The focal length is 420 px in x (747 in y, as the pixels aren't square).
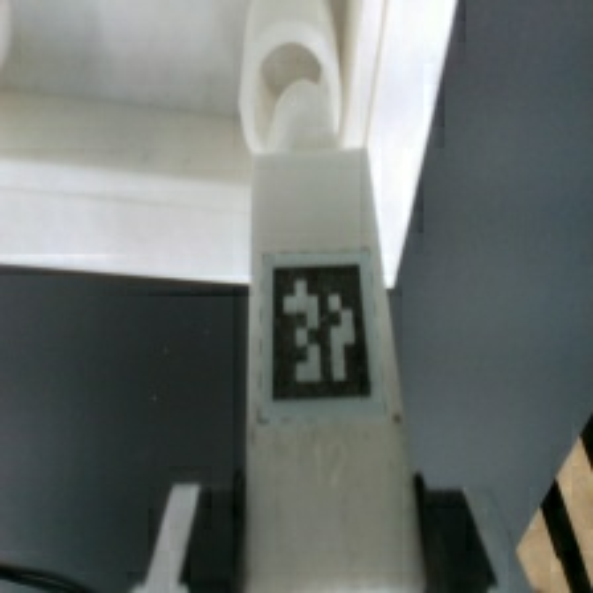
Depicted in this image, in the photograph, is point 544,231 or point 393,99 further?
point 544,231

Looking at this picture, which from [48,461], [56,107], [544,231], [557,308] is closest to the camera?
[56,107]

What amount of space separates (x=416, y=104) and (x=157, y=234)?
97mm

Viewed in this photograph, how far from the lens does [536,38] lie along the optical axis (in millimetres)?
162

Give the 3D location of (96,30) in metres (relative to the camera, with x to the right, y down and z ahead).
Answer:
(-0.074, -0.053, 0.152)

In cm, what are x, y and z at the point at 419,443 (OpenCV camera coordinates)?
(7.6, 5.5, 26.9)

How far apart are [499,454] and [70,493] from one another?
0.931 feet

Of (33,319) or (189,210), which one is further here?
(33,319)

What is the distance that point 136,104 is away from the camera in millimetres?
164

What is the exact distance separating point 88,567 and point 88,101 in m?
0.236

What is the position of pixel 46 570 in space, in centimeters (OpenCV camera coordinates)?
(-19.3, 11.9, 31.7)

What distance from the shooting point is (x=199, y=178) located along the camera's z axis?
151 millimetres

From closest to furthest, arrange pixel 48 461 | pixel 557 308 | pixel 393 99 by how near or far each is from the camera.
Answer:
1. pixel 393 99
2. pixel 557 308
3. pixel 48 461

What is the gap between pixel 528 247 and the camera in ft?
0.675

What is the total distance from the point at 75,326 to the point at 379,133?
0.166 metres

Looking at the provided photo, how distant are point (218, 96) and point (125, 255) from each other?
1.95 inches

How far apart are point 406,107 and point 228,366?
133 millimetres

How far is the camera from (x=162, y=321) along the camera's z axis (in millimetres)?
217

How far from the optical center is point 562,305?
0.224 meters

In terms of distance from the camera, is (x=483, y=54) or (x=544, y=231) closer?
(x=483, y=54)

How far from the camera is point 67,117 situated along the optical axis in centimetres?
15.7

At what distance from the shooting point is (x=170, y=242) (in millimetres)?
159

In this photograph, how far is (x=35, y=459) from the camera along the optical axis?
26.1 cm
